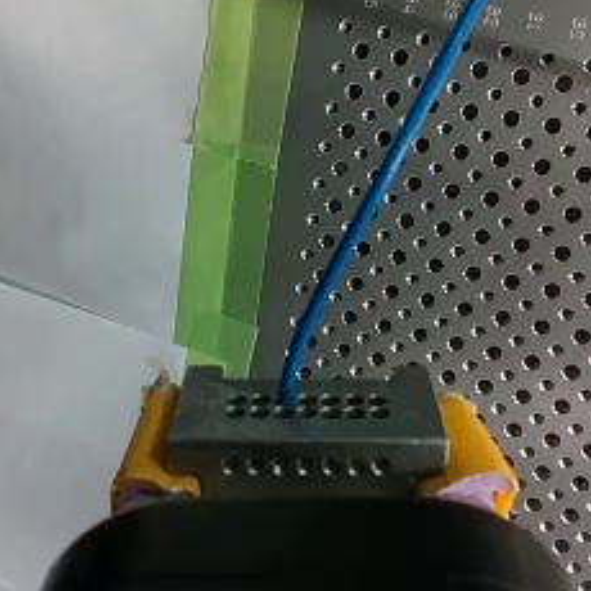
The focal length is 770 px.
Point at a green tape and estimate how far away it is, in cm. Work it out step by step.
Location: (219, 170)
Endpoints: (193, 165), (274, 176)
Size in pixels = sqrt((274 - 193)^2 + (176 - 165)^2) = 82 px
Physical size: about 4.8 cm
Distance = focal length * physical size / size in pixels = 770 * 4.8 / 82 = 45.1 cm
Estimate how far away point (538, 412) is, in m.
0.416
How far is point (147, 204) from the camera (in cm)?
45.1
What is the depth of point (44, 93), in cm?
45.3
